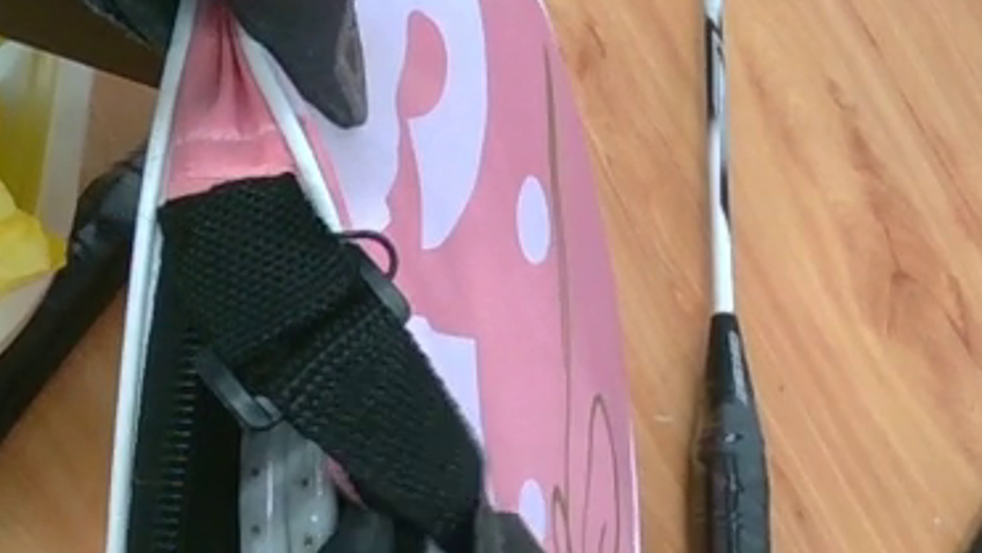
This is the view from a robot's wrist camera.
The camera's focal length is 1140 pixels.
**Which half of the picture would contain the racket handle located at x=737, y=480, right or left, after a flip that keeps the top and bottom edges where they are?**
Left

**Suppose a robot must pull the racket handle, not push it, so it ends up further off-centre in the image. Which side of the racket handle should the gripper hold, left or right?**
Right

